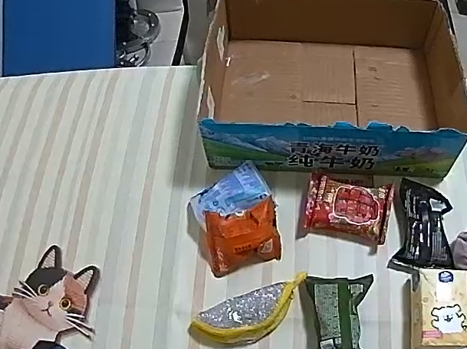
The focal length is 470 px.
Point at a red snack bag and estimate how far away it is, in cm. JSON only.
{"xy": [338, 206], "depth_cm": 58.3}
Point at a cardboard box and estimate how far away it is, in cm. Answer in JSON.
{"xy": [312, 78], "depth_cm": 70.3}
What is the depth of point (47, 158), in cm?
65.3
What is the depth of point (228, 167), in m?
0.631
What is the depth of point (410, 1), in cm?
64.1
